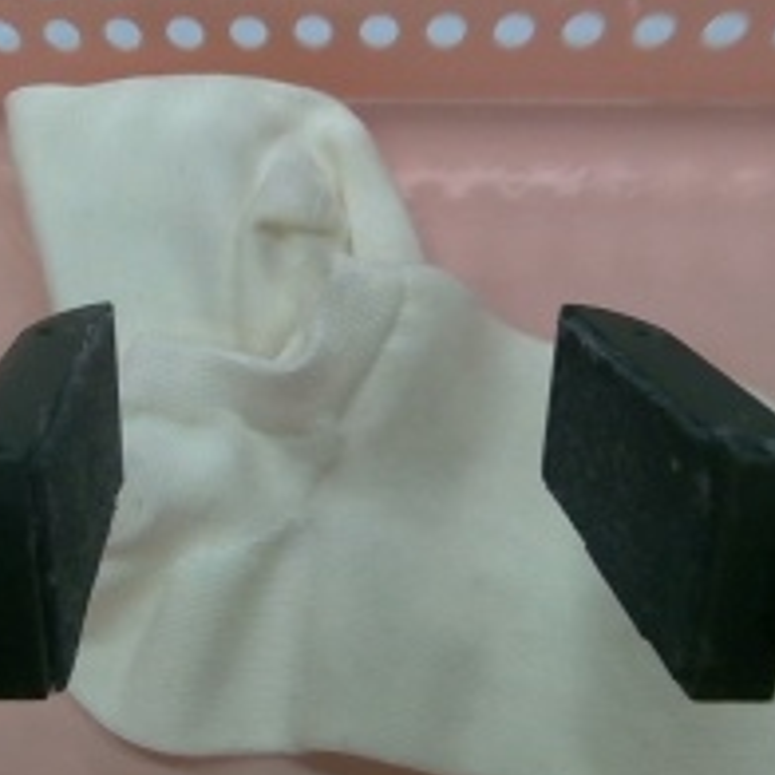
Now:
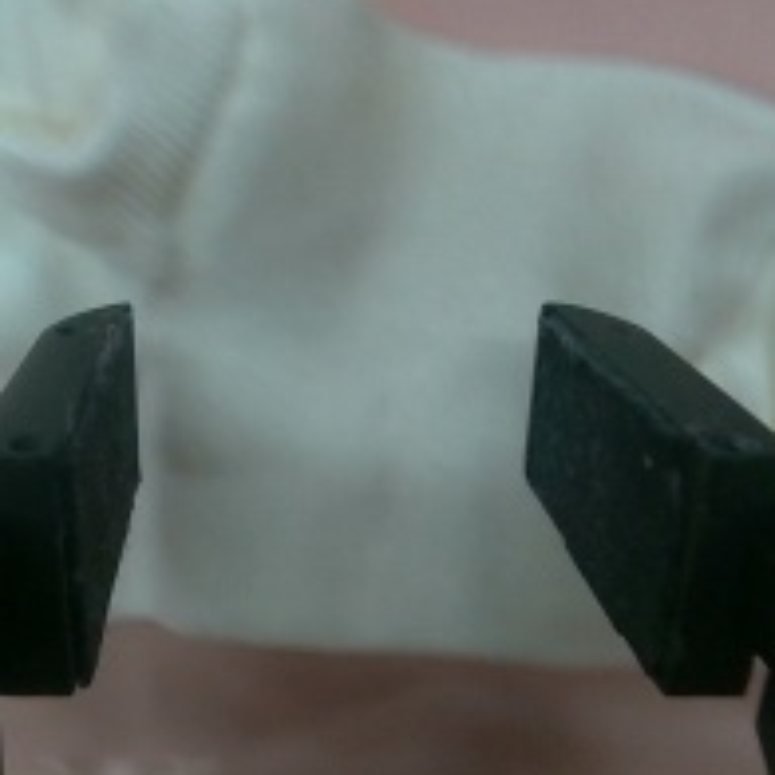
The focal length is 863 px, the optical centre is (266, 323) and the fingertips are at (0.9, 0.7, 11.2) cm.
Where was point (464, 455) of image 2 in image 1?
[546, 628]
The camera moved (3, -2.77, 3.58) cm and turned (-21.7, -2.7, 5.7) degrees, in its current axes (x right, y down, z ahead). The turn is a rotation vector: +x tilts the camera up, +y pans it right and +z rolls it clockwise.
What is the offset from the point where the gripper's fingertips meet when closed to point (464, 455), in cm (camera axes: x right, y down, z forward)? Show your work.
Match in image 1: (546, 628)
Lens distortion: small
With the camera's turn undone = (546, 628) rotated by (21.7, 2.7, -5.7) degrees = (588, 262)
Shift in y = 262 − 455 = -193 px
Pixels from centre = 262 − 323 = -61 px
Depth = (focal length × move down − pixels from centre × move ahead) ÷ shift = (863 × (-2.77) − (-61) × 3.58) ÷ (-193) = (-2390.51 − (-218.38)) ÷ (-193) = -2172.13 ÷ (-193) = 11.3 cm
Right of the camera = (x − centre x) × depth ÷ focal length = (464 − 266) × 11.3 ÷ 863 = 2.6 cm
Down from the camera = (y − centre y) × depth ÷ focal length = (455 − 323) × 11.3 ÷ 863 = 1.7 cm
Offset = (right, down, depth) − fingertips = (2.6, 1.7, 11.3) − (0.9, 0.7, 11.2) = (1.7, 1.0, 0.1) cm
Between the fingers? yes
